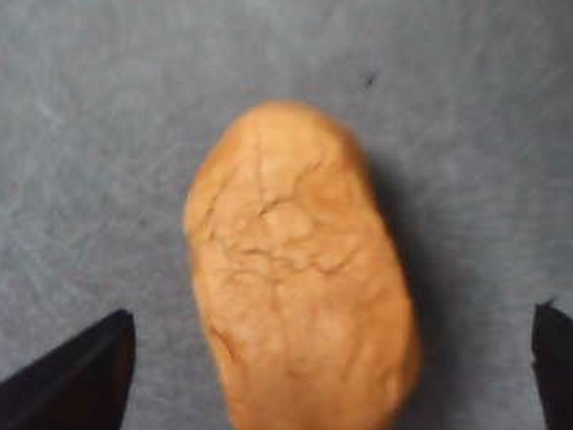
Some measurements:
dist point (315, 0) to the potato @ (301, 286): 11.5 centimetres
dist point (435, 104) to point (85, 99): 11.1 centimetres
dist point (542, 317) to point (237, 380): 7.3 centimetres
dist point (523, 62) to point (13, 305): 17.1 centimetres
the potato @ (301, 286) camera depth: 16.6 centimetres
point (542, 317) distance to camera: 11.7 centimetres
